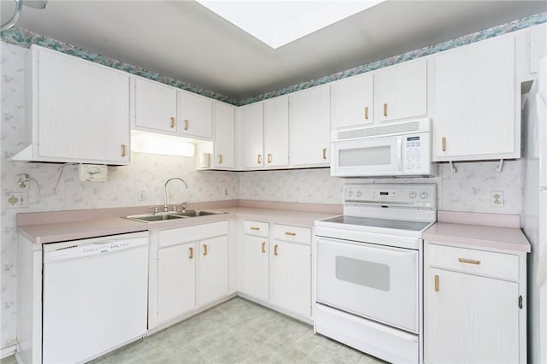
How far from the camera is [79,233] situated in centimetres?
177

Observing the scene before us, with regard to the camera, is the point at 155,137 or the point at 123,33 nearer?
the point at 123,33

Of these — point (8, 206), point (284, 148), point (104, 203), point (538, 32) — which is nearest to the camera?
point (538, 32)

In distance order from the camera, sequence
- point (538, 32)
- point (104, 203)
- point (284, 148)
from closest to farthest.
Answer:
1. point (538, 32)
2. point (104, 203)
3. point (284, 148)

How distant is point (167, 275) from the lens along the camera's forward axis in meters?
2.28

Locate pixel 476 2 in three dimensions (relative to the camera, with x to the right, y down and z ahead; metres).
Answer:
(1.32, -1.17, 1.75)

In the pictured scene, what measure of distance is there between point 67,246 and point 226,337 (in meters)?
1.35

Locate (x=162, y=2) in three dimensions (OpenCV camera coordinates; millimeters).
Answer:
(-716, -1164, 1734)

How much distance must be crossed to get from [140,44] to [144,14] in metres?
0.46

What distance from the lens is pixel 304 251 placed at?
7.75 ft

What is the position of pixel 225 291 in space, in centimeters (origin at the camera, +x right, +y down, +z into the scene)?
(-49, 112, 274)

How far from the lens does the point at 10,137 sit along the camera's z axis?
78.1 inches

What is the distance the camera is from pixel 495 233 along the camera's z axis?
1729 mm

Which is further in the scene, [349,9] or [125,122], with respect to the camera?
[125,122]

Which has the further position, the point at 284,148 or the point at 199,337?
the point at 284,148

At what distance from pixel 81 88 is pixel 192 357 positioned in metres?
2.15

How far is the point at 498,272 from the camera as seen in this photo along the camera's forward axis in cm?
152

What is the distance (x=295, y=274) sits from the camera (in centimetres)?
242

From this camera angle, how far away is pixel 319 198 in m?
2.96

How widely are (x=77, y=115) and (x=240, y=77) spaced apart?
1603 millimetres

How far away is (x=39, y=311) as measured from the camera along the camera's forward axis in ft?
5.34

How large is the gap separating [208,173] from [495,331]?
9.61ft

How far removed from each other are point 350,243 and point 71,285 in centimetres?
193
